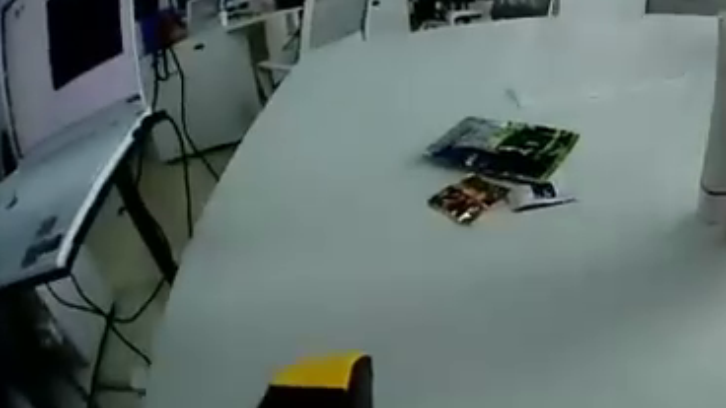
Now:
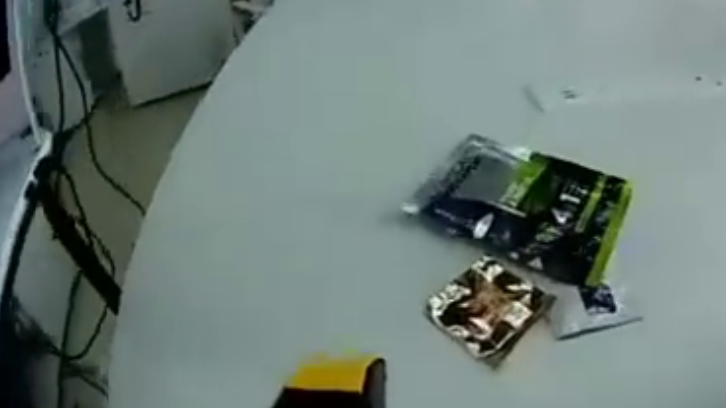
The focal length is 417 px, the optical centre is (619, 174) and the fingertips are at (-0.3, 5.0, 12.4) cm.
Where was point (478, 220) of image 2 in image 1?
[468, 157]
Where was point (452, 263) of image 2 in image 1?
[448, 179]
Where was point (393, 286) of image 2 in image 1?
[407, 197]
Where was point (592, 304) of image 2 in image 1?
[539, 193]
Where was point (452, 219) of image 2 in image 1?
[452, 158]
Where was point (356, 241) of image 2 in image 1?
[380, 183]
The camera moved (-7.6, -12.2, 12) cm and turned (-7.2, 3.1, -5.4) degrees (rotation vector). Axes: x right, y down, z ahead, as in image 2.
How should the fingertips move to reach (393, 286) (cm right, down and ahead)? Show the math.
Match in image 1: (407, 197)
Lens distortion: too large to triangulate
Depth by eye: about 23.9 cm
Right of the camera: about -14.9 cm
Down from the camera: about 7.4 cm
Offset = (right, down, depth) - fingertips = (-14.9, 7.4, 23.9) - (-0.3, 5.0, 12.4) = (-14.6, 2.4, 11.5) cm
If I closed now, would that point be between the fingertips? no
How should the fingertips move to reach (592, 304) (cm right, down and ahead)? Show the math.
Match in image 1: (539, 193)
Lens distortion: small
Without the rotation = (539, 193) rotated by (7.2, -3.1, 5.4) degrees = (516, 132)
Shift in y = 132 - 304 = -172 px
Pixels from centre = 132 - 174 = -42 px
Depth = (focal length * move down - pixels from centre * move ahead) / shift = (417 * (-12.2) - (-42) * 12) / (-172) = (-5087.4 - (-504)) / (-172) = -4583.4 / (-172) = 26.6 cm
Right of the camera: about -1.8 cm
Down from the camera: about 8.6 cm
Offset = (right, down, depth) - fingertips = (-1.8, 8.6, 26.6) - (-0.3, 5.0, 12.4) = (-1.5, 3.6, 14.2) cm
If I closed now, would that point be between the fingertips? no
